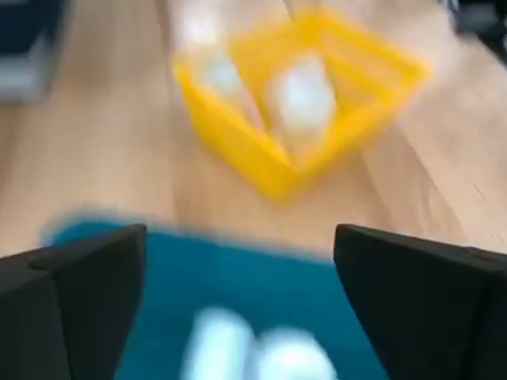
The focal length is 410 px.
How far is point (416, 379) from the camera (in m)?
0.070
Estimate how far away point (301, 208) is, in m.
0.268
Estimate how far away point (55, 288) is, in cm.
6.5
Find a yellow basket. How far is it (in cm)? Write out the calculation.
Position in the image: (377, 76)
Opposite edges: (206, 144), (365, 32)
Apparent size = √((365 - 206)² + (144 - 32)²) = 194 px
True size ≈ 14.9 cm
Depth = focal length · true size / apparent size = 410 · 14.9 / 194 = 31.5 cm
